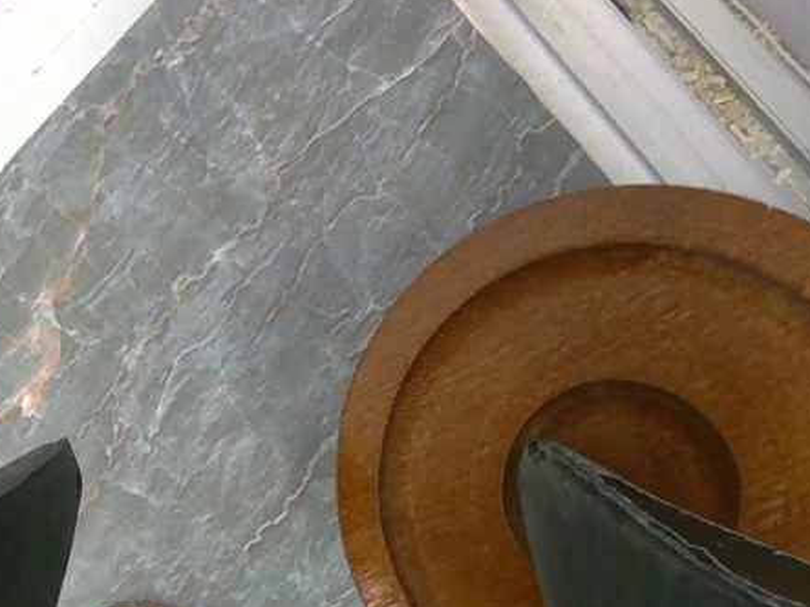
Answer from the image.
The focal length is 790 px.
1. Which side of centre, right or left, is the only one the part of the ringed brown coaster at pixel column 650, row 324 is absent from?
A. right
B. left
B
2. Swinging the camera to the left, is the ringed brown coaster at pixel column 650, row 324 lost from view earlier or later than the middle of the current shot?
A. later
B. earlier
B
